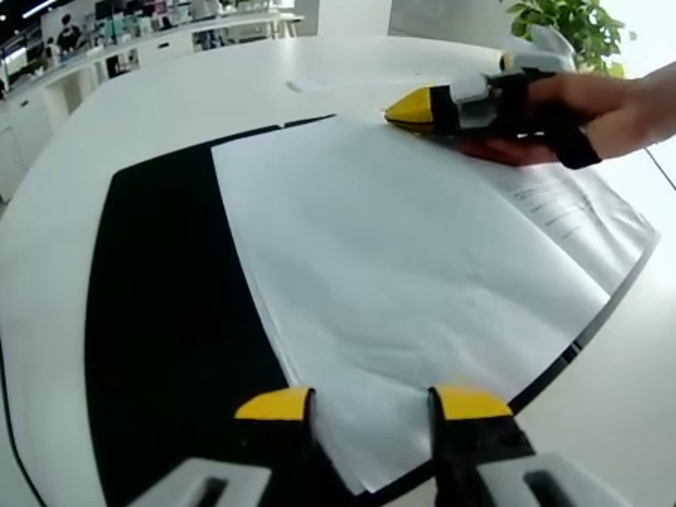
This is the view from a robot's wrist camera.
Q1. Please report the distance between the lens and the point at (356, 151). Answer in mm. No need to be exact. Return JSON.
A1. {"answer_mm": 262}

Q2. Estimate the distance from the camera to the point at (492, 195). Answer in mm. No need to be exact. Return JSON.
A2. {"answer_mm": 217}

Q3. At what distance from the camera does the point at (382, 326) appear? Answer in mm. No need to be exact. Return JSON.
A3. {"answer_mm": 148}

